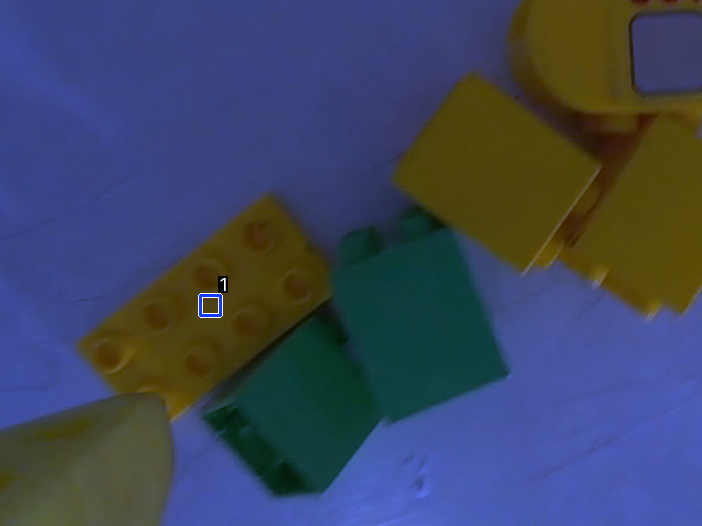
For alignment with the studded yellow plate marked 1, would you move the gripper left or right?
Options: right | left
left

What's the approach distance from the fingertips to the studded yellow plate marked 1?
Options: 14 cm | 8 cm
8 cm

